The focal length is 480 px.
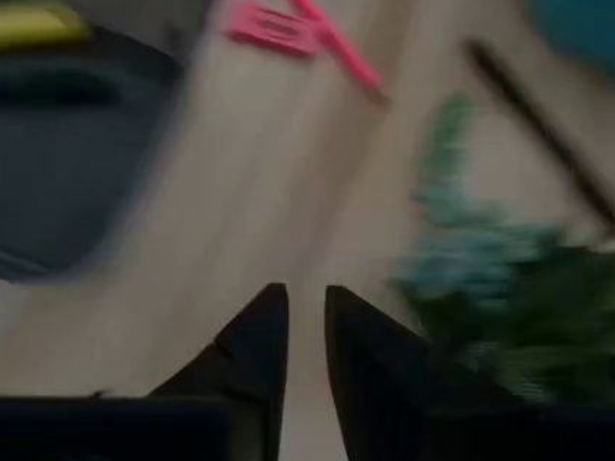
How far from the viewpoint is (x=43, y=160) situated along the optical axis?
8.24 inches

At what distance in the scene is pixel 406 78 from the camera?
0.269 m

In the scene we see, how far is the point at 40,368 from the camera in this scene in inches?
7.62

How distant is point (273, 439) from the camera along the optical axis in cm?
6.9

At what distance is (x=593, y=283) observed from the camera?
7.17 inches

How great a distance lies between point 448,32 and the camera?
0.283 meters

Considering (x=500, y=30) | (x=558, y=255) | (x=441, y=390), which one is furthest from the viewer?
(x=500, y=30)

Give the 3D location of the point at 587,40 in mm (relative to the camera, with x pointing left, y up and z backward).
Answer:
(-162, 110, -285)

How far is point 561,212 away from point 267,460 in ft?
0.864

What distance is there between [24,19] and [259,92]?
11.5 centimetres

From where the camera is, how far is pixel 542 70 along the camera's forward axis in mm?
293

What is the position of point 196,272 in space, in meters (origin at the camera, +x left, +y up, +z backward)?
(0.052, -0.020, -0.219)

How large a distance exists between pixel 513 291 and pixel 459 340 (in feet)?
0.088

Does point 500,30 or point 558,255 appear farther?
point 500,30

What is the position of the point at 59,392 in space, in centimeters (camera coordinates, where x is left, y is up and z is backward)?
(10.6, -7.0, -19.4)

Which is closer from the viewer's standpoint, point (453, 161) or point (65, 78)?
point (65, 78)

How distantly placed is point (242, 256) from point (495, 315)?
0.114 meters

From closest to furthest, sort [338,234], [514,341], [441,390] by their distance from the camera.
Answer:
1. [441,390]
2. [514,341]
3. [338,234]

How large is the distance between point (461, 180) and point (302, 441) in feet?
0.516

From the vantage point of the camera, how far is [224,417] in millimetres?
34

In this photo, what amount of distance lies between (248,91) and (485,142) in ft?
0.443

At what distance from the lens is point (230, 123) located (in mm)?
238

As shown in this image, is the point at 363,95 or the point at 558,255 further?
the point at 363,95
